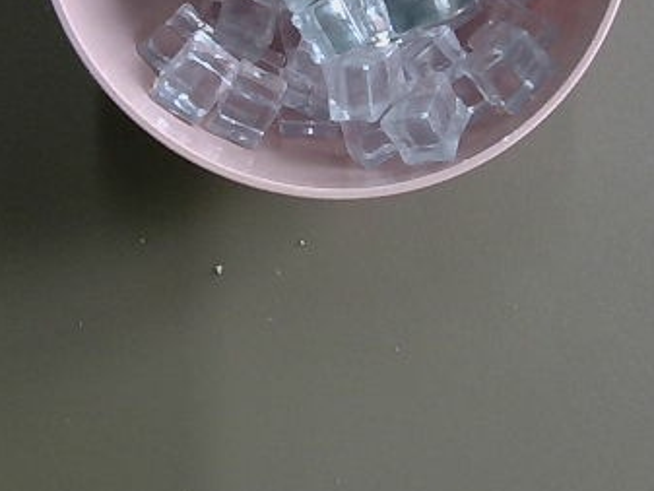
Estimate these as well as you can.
Input: Tell me how far it is between the spot at x=602, y=146 and the spot at x=78, y=396. (Unit: inches) Leave out the unit.
Output: 9.8
Input: Tell me the distance from the viewpoint to the spot at x=20, y=134. (Unit: inches) Leave out the unit.
Output: 15.3
Input: how far away is the spot at x=342, y=453 from the camera in this shot
(Unit: inches) Leave out the unit.
Output: 15.6
Input: Distance of the spot at x=78, y=396 from the lens? (Unit: inches) Leave out the unit.
Output: 15.5
